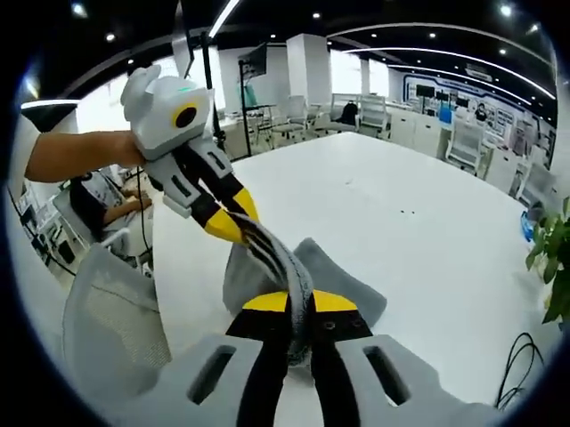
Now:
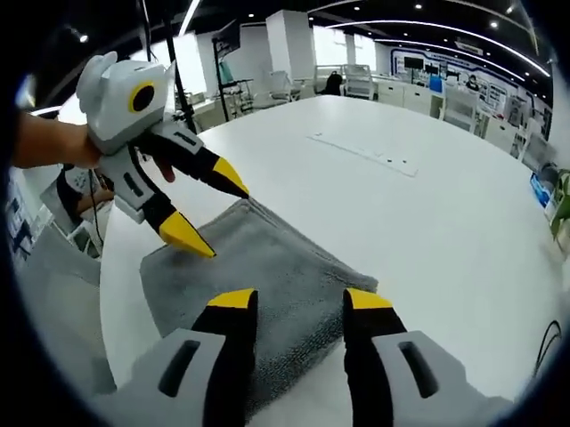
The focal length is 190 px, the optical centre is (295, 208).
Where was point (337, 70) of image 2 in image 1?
[353, 99]
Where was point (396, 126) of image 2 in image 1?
[409, 174]
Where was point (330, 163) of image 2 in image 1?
[359, 212]
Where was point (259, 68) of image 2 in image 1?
[278, 90]
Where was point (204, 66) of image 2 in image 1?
[224, 82]
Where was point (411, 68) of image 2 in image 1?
[422, 96]
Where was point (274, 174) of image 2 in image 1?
[318, 219]
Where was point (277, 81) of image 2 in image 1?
[295, 106]
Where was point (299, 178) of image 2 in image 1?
[338, 224]
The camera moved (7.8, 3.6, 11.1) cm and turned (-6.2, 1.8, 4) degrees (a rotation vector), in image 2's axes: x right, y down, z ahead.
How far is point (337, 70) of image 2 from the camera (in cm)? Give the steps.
Match in image 1: (353, 99)
Lens distortion: too large to triangulate
Depth by eye: about 228.3 cm
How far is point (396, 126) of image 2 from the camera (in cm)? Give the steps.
Match in image 1: (409, 174)
Lens distortion: too large to triangulate
Depth by eye: about 49.8 cm
